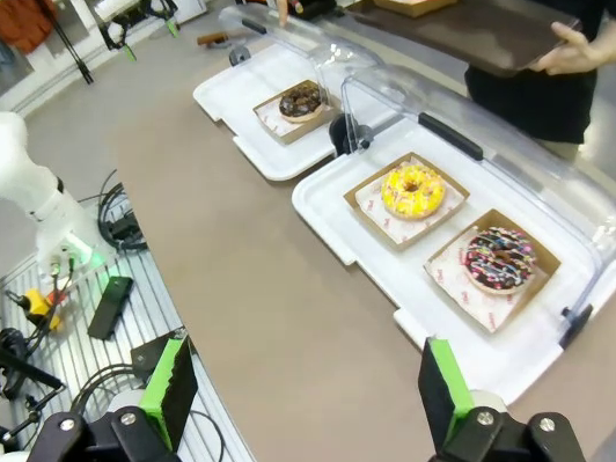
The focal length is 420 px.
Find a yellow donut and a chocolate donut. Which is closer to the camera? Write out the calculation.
Yellow donut: pixel (412, 187), depth ≈ 60.5 cm
Chocolate donut: pixel (499, 256), depth ≈ 48.5 cm
Depths: 48.5 < 60.5
Closer: chocolate donut
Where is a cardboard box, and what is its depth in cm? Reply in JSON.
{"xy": [286, 131], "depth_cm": 79.9}
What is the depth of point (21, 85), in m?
3.357
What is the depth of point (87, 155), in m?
2.615
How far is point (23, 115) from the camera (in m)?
3.531
